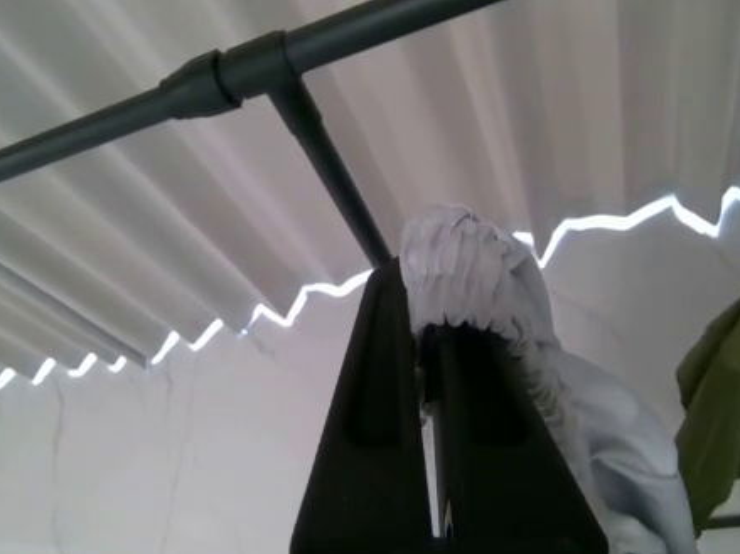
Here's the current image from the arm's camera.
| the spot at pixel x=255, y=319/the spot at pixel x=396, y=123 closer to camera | The spot at pixel x=396, y=123. |
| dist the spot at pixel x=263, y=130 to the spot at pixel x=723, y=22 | 0.92 metres. |
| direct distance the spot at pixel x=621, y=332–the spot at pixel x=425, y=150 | 0.64 metres. |
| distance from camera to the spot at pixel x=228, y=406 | 1.60 metres. |
